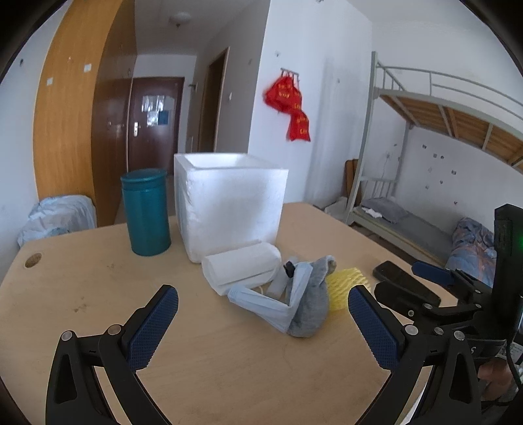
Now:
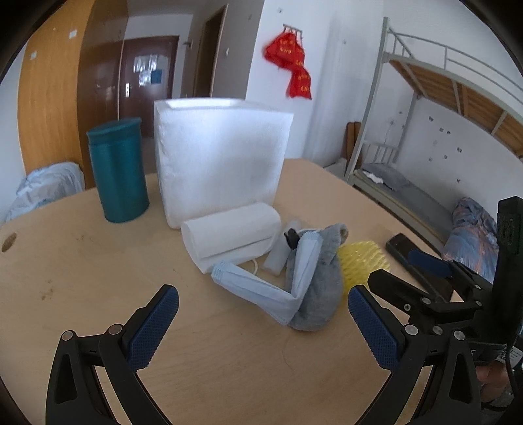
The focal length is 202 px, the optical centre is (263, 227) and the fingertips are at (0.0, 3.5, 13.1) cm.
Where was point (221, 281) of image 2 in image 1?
[235, 300]
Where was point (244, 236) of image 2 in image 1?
[252, 268]
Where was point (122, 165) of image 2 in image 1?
[151, 209]
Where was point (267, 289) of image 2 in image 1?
[270, 302]
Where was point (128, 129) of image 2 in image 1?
[157, 179]
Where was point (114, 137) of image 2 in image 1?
[145, 185]
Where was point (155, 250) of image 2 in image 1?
[179, 278]
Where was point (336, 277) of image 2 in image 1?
[324, 296]
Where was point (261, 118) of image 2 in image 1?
[263, 175]
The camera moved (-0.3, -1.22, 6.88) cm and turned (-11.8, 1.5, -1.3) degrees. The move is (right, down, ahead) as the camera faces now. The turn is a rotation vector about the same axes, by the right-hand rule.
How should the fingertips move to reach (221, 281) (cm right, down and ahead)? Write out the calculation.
Match in image 1: (235, 300)
Lens distortion: too large to triangulate
Depth ≈ 18.0 cm
Right of the camera ≈ -3.9 cm
Down from the camera ≈ 5.1 cm
Offset = (right, down, depth) − fingertips = (-3.9, 5.1, 18.0) − (0.0, 3.5, 13.1) = (-3.9, 1.6, 4.9) cm
Is that point where the fingertips would close? no
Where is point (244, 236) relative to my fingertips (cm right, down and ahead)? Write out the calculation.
Match in image 1: (252, 268)
Lens distortion: small
Corrected for the turn = (252, 268) rotated by (11.8, -1.5, 1.3) degrees = (246, 226)
Parallax in y = 226 − 236 = -10 px
Pixels from centre = 226 − 227 = -1 px
Depth = (focal length × move down − pixels from centre × move ahead) / parallax = (202 × (-1.22) − (-1) × 6.88) / (-10) = (-246.44 − (-6.88)) / (-10) = -239.56 / (-10) = 24.0 cm
Right of the camera = (x − centre x) × depth / focal length = (244 − 263) × 24.0 / 202 = -2.3 cm
Down from the camera = (y − centre y) × depth / focal length = (236 − 227) × 24.0 / 202 = 1.1 cm
Offset = (right, down, depth) − fingertips = (-2.3, 1.1, 24.0) − (0.0, 3.5, 13.1) = (-2.3, -2.4, 10.9) cm
Is that point where the fingertips would close? no
